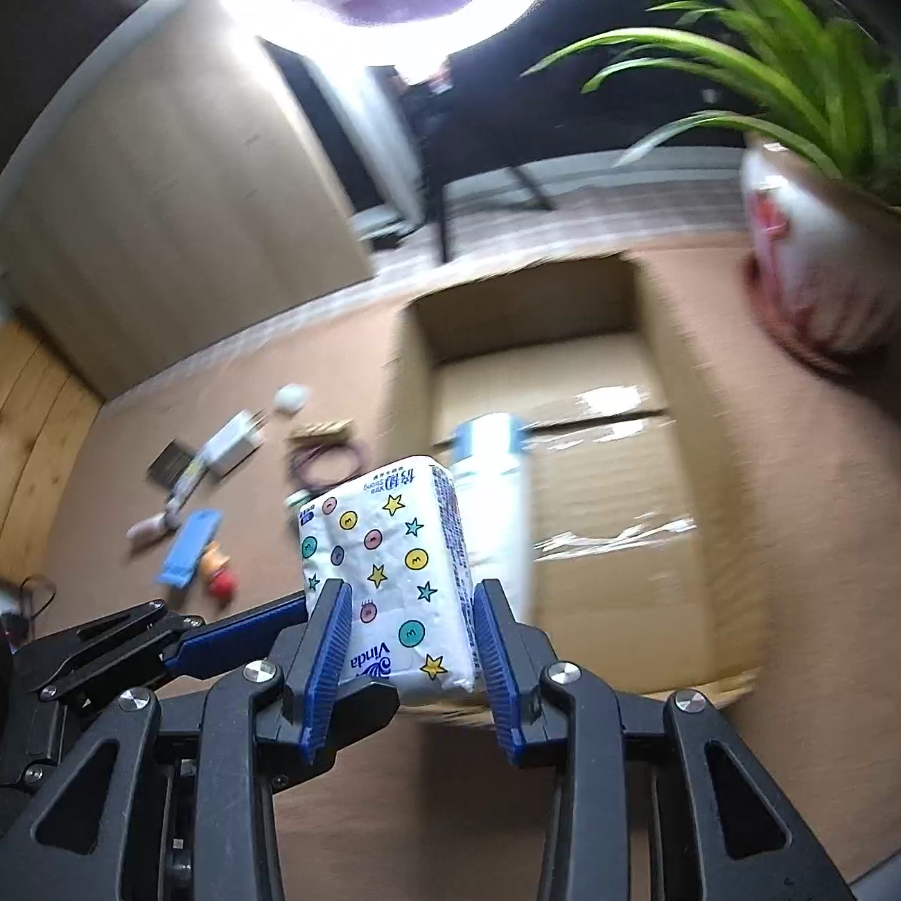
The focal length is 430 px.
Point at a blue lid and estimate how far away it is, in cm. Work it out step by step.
Pixel: (495, 433)
Endpoints: (453, 440), (523, 431)
Size in the image = √((523 − 453)² + (440 − 431)²) = 71 px
Real size ≈ 4.1 cm
Depth = focal length × real size / size in the image = 430 × 4.1 / 71 = 24.8 cm
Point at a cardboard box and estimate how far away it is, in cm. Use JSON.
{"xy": [644, 570], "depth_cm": 19.5}
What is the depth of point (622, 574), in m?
0.200
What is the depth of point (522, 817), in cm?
16.3
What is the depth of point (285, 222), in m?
0.386
